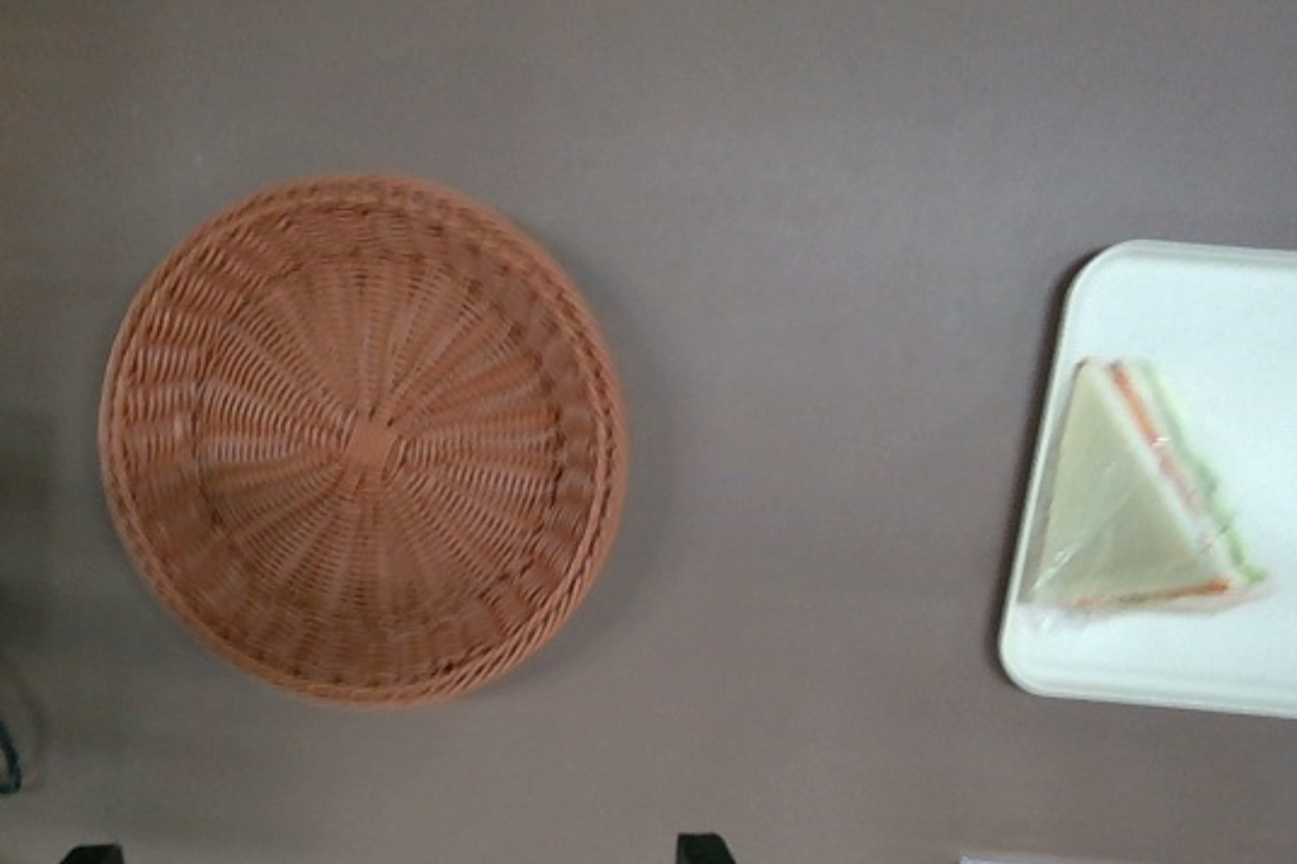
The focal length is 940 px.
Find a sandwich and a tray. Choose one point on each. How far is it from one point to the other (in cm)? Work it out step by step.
Sandwich: pixel (1126, 499), depth ≈ 55.3 cm
Tray: pixel (1201, 306), depth ≈ 52.9 cm
Gap in the image plane ≈ 11.2 cm
Depth gap = 55.3 − 52.9 = 2.4 cm
Distance = √(gap in the image plane² + depth gap²) = √(11.2² + 2.4²) = 11.5 cm
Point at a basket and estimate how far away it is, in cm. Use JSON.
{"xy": [364, 439], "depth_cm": 55.8}
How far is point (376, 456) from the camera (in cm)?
55.9
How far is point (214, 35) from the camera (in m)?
0.529
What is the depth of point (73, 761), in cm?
62.7
